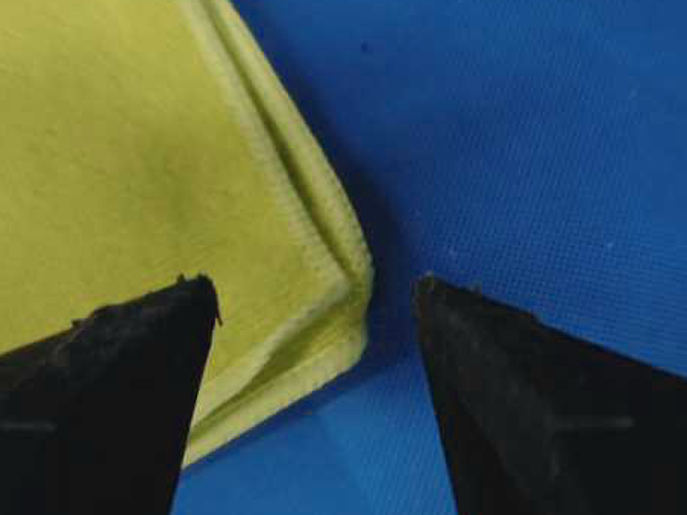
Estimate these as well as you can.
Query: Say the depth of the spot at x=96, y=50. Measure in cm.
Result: Looks like 22.8 cm.
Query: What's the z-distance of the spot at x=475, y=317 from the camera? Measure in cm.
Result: Depth: 12.8 cm.
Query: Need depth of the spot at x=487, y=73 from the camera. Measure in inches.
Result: About 9.3 in from the camera.
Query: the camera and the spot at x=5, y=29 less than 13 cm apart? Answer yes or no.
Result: no
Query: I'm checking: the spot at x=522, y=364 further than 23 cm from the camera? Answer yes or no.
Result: no
